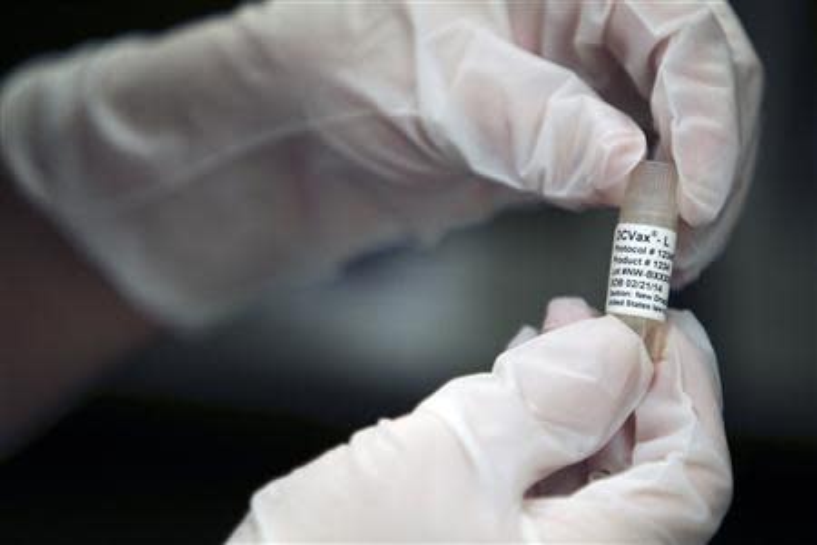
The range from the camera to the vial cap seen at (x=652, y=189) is 0.34 metres.
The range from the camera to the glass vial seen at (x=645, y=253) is 0.33 metres.
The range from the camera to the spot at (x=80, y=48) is 0.49 metres.
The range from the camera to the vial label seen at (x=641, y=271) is 0.33 metres.
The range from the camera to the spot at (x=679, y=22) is 0.36 metres.
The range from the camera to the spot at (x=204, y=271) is 0.50 metres.
